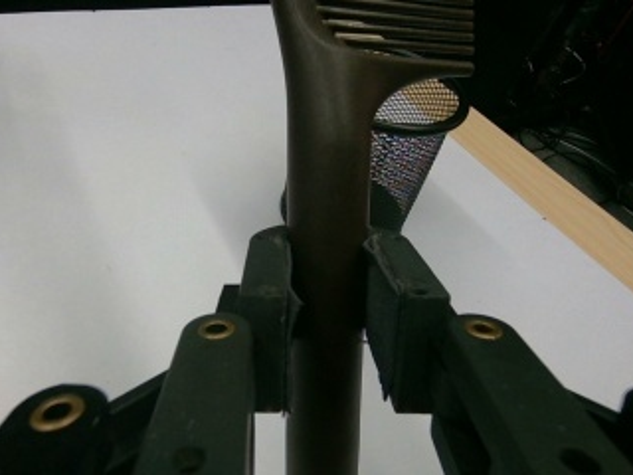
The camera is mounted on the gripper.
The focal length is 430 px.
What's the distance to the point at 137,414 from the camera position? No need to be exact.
64 millimetres

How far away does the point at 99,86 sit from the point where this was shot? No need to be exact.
344 millimetres

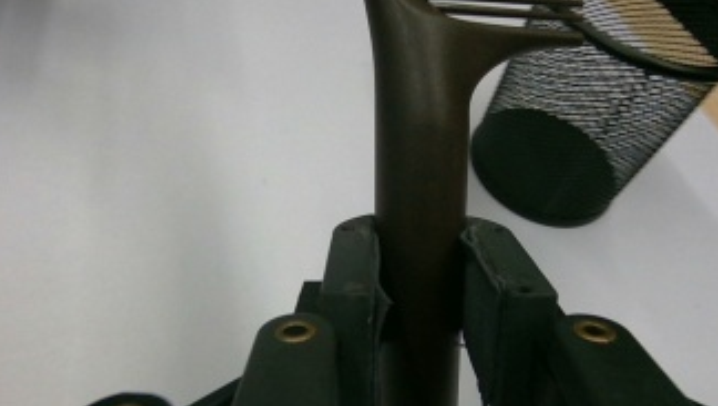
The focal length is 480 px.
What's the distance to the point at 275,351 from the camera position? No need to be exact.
64 millimetres

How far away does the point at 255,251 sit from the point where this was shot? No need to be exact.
208 millimetres

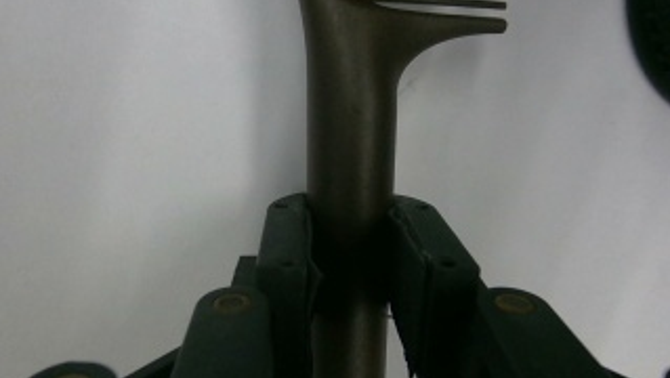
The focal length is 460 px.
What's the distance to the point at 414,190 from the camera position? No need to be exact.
125 millimetres

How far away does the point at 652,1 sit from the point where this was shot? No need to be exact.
124 millimetres

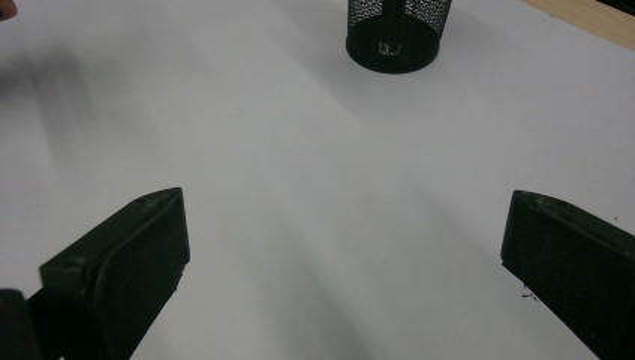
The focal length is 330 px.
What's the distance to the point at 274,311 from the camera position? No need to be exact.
174 millimetres

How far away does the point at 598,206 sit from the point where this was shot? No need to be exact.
197 millimetres

